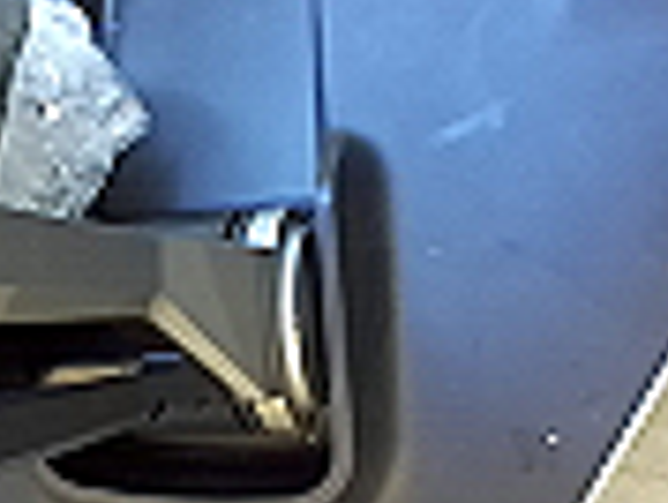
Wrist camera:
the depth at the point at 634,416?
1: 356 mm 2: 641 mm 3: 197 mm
1
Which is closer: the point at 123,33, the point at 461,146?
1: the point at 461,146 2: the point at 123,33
1
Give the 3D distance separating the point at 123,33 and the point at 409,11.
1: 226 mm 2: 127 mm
1
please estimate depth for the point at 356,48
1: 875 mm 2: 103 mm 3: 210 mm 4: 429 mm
4
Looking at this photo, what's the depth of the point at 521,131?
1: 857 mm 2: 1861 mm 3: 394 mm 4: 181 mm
3
